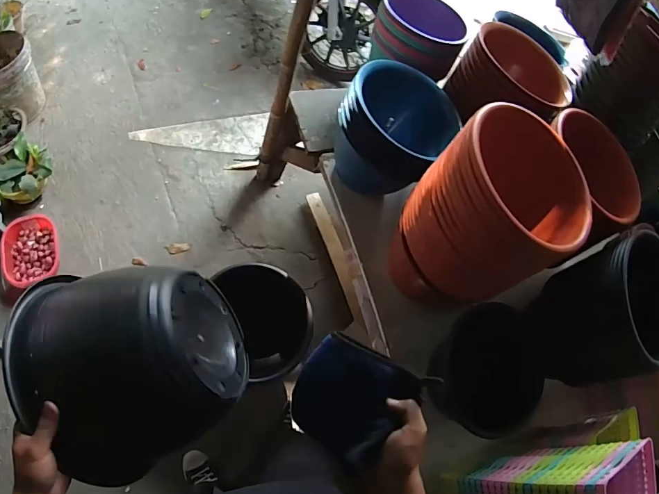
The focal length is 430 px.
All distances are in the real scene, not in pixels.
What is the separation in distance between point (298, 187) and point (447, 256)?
96.9 centimetres

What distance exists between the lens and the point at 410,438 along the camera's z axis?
0.413 metres

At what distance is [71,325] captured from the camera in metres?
0.393

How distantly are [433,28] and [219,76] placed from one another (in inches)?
44.58

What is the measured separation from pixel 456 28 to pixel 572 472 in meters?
1.097

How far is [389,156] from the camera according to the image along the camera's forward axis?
3.260 feet

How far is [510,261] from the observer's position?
2.351 feet

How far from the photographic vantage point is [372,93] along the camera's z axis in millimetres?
991

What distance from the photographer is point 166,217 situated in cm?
150.6

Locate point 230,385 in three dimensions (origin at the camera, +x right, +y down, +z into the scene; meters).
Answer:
(-0.108, 0.158, 0.460)

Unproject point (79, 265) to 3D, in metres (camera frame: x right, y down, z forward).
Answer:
(-0.866, 0.068, 1.313)

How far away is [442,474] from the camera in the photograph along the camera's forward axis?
89.8 cm

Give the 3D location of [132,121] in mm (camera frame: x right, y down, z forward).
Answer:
(-810, -536, 1607)

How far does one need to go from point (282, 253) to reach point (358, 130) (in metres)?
0.704

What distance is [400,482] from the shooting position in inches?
16.14

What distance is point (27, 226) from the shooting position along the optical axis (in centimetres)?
128.1
